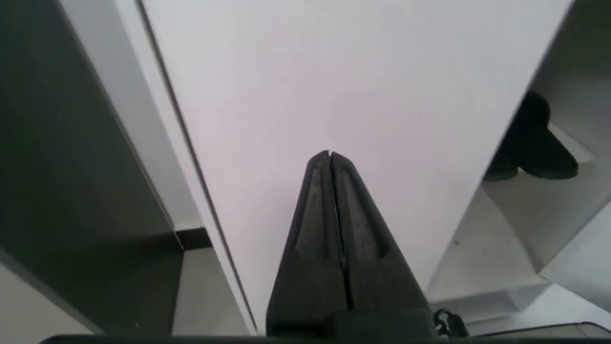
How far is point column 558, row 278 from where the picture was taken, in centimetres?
51.7 cm.
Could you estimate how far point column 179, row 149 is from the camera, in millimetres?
244 mm.
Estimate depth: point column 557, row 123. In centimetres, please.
47.8 cm.
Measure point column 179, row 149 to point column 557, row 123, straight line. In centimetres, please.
54.3 cm.
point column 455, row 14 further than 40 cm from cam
No.
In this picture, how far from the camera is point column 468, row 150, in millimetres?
268 mm.
